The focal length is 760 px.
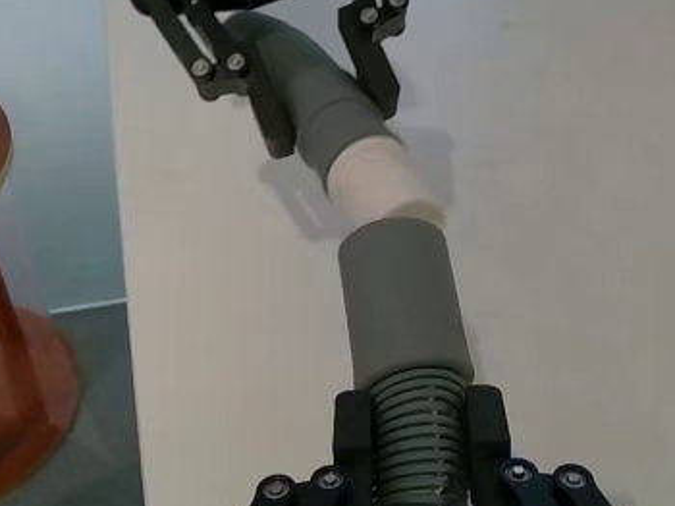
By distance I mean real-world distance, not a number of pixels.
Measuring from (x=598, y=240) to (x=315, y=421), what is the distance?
182 mm

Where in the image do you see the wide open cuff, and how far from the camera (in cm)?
(405, 325), 17.1 cm

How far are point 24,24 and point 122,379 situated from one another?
54.2 centimetres

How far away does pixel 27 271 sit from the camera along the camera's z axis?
134.5cm

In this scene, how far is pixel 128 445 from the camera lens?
3.670 feet

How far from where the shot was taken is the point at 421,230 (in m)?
0.190

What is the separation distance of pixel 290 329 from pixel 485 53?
10.93 inches

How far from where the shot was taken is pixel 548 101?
0.467 m

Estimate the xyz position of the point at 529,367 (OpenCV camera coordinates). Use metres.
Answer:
(0.082, 0.049, 0.317)

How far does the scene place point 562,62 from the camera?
1.638ft

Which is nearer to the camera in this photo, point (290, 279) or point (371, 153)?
point (371, 153)

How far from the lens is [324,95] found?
0.240m

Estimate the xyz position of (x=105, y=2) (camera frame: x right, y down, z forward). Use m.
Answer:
(-0.152, -0.164, 0.508)

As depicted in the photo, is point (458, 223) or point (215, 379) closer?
point (215, 379)

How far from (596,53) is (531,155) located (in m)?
0.136

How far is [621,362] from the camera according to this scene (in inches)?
12.62

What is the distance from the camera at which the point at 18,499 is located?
1058 millimetres
